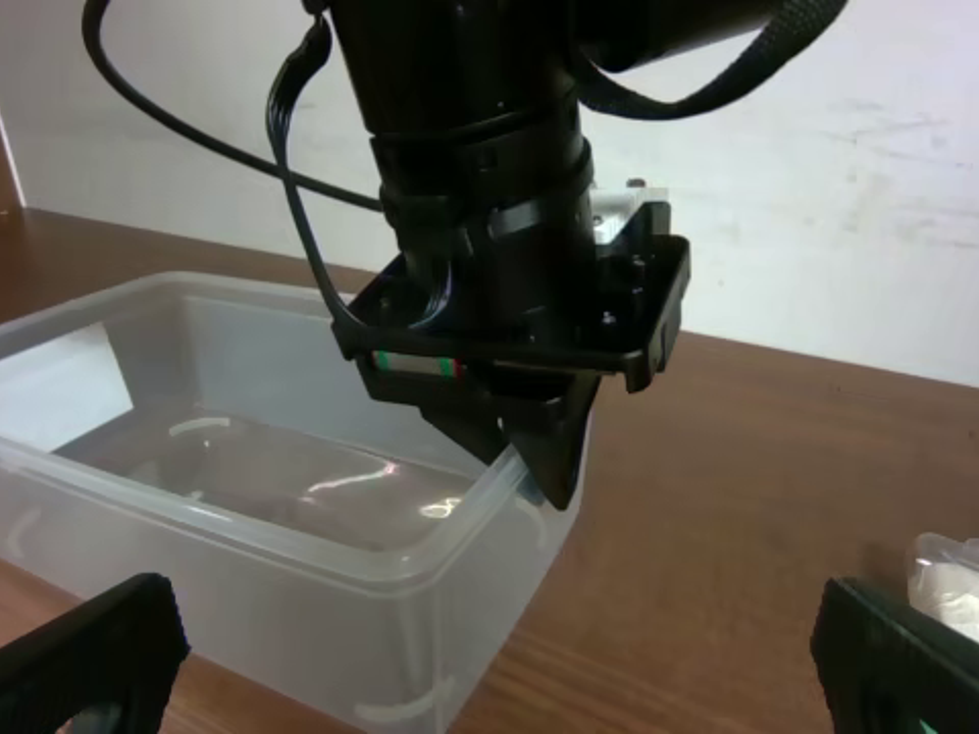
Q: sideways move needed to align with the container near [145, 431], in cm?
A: left 22.8 centimeters
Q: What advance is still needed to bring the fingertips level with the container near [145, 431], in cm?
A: approximately 30.1 centimeters
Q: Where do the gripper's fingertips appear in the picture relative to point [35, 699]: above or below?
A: above
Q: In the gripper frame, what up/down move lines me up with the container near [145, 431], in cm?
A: down 14.7 centimeters
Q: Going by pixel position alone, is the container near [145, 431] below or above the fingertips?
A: above
